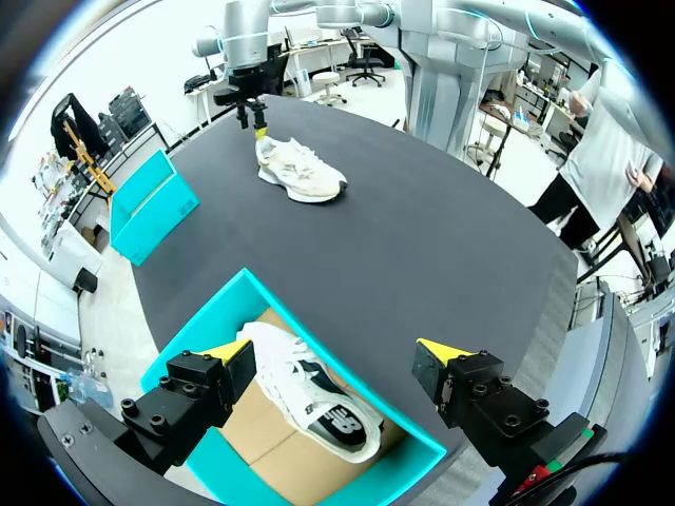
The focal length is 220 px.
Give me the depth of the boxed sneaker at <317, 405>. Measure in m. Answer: 0.231 m
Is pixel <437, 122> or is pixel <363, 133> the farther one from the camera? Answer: pixel <437, 122>
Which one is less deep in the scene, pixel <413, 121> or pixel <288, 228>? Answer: pixel <288, 228>
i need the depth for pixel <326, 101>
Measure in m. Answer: 2.365 m
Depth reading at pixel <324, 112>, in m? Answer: 0.786 m
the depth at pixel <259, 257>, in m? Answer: 0.473 m
